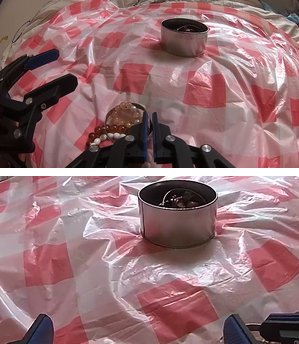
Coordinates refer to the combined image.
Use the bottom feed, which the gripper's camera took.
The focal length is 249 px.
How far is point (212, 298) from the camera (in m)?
0.214
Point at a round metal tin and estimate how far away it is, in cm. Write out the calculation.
Location: (178, 227)
Edges: (139, 214), (216, 214)
Apparent span = 216 - 139 = 77 px
True span: about 9.1 cm
Distance from the camera = focal length * true span / apparent span = 249 * 9.1 / 77 = 29.4 cm
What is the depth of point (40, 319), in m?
0.107
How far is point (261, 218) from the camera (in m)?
0.286
